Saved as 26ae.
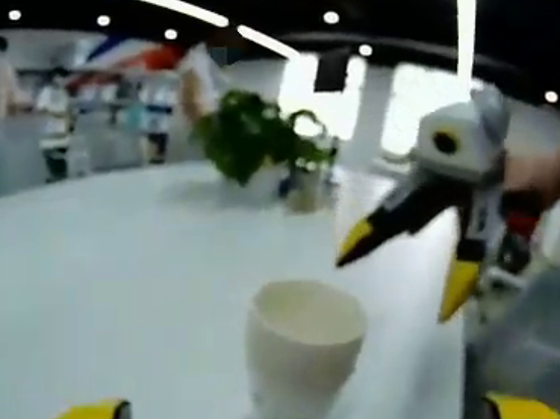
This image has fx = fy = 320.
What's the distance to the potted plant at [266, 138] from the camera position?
Its depth is about 784mm.

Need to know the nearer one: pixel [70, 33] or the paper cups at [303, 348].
It looks like the paper cups at [303, 348] is nearer.

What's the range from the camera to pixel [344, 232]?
That's 740mm.

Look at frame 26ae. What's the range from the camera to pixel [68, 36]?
Close to 3724mm.

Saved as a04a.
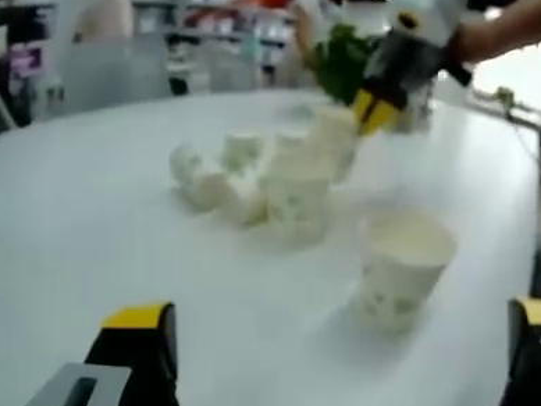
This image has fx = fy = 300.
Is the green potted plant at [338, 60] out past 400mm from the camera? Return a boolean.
True

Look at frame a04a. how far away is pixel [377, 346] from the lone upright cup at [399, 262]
Looks like 80mm.

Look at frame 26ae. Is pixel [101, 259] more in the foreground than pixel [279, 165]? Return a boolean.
True

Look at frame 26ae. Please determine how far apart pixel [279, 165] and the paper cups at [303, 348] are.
Around 731mm.

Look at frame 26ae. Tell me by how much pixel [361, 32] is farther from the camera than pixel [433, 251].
3788mm more distance.

